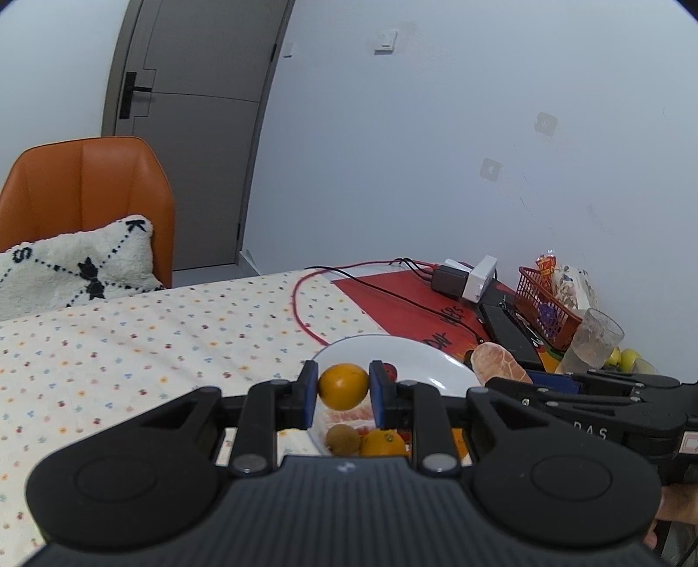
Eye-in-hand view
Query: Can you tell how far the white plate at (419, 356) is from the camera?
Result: approximately 36 cm
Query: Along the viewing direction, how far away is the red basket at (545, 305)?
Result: approximately 56 cm
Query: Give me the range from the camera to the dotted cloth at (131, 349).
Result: approximately 28 cm
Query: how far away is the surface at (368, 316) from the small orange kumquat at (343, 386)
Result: approximately 33 cm
